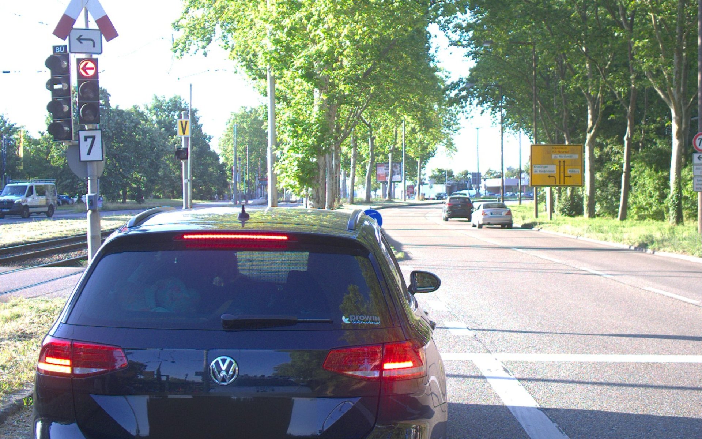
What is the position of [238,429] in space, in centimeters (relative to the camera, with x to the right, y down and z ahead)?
(-42, 80, 474)

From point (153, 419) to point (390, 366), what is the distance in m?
0.96

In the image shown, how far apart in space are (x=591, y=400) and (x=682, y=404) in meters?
0.67

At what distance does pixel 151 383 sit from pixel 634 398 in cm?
577

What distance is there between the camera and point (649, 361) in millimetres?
11737

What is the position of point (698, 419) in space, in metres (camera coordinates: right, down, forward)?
(2.46, 1.43, 8.82)

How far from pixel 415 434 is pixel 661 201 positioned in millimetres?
71304

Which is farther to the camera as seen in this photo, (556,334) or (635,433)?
(556,334)

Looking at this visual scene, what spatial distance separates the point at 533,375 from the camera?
10677 millimetres

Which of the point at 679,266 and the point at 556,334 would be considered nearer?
the point at 556,334

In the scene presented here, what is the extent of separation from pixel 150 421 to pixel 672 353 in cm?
860

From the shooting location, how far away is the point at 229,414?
4.75 metres

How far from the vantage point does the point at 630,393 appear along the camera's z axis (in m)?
9.94

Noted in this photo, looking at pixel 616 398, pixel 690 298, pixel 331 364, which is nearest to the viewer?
pixel 331 364

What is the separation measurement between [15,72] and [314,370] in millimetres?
40071

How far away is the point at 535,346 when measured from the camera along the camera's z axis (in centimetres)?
1274

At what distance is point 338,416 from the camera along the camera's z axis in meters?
4.73

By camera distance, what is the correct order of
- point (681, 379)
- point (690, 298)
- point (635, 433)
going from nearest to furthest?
point (635, 433)
point (681, 379)
point (690, 298)

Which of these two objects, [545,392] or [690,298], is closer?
[545,392]

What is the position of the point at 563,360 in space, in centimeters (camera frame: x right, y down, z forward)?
(200, 135, 1167)

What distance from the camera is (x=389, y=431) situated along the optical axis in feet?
15.6

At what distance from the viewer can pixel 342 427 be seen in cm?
474

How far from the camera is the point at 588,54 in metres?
75.6
